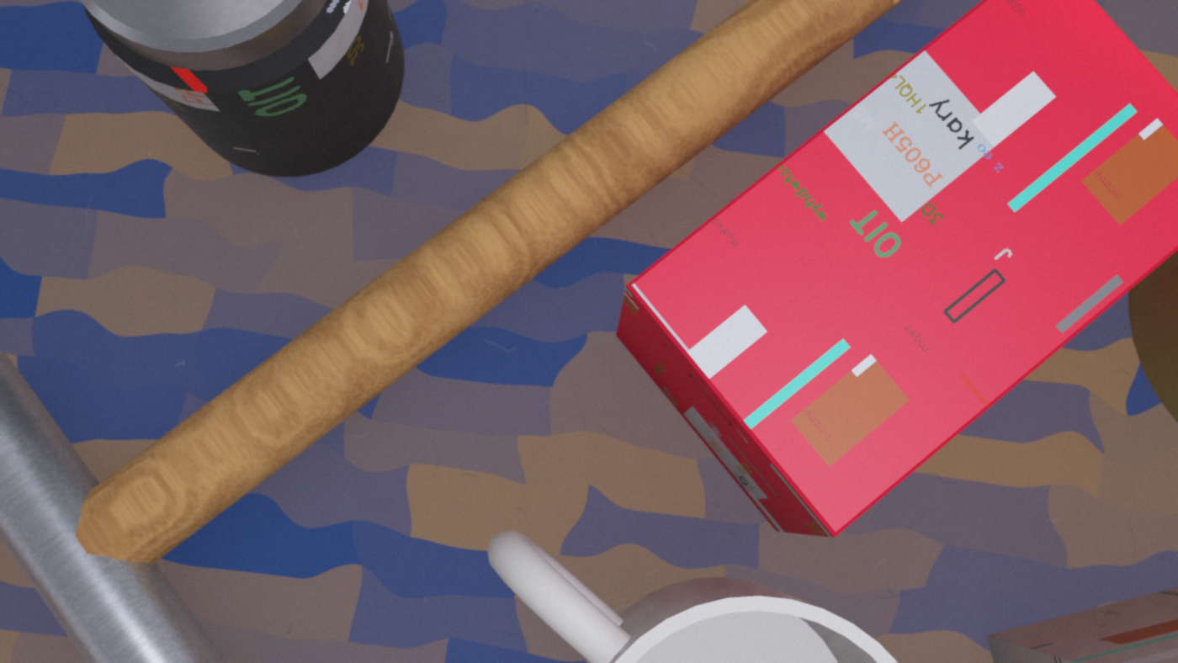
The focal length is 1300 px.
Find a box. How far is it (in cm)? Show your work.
Pixel: (915, 258)
Opposite edges: (825, 126), (1028, 374)
Apparent size = sqrt((1028 - 825)^2 + (374 - 126)^2) = 320 px
True size: about 6.7 cm
Distance = focal length * true size / apparent size = 1300 * 6.7 / 320 = 27.2 cm
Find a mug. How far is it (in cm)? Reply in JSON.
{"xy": [676, 613], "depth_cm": 26.9}
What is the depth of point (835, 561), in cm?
34.6
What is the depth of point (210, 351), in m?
0.353
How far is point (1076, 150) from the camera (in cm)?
27.8
